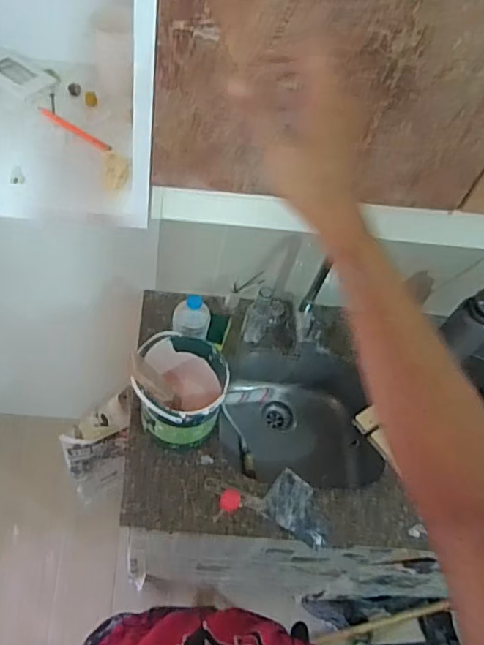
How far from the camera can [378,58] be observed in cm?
51.7

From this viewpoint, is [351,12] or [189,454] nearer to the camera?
[351,12]

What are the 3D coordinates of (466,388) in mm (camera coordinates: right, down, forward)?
(161, 50, 415)

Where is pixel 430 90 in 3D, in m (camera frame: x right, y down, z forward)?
(0.177, -0.224, 0.548)

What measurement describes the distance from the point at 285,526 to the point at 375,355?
77.4 centimetres

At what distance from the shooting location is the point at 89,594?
1764 mm

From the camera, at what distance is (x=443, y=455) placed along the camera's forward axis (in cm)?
41.1

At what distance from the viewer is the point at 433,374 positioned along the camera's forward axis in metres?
0.42

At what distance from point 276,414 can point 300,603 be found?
763mm

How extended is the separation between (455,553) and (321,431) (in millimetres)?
1091

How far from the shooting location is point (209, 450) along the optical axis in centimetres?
117.0

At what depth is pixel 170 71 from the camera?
51.2 cm

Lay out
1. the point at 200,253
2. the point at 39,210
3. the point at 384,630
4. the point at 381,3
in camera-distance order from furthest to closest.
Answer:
the point at 384,630 > the point at 200,253 > the point at 39,210 > the point at 381,3

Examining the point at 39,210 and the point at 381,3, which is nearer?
the point at 381,3

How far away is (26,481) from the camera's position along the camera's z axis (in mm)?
2002

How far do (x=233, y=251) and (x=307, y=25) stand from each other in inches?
33.08

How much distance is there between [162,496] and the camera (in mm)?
1090

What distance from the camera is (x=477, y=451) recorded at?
40.0 cm

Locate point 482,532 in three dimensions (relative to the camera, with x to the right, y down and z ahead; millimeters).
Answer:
(162, 146, 387)

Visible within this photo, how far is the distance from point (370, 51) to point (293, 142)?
0.15 meters

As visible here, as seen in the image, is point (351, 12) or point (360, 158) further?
point (360, 158)

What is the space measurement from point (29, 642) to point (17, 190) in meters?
1.61

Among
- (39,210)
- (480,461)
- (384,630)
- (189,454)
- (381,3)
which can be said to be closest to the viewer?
(480,461)
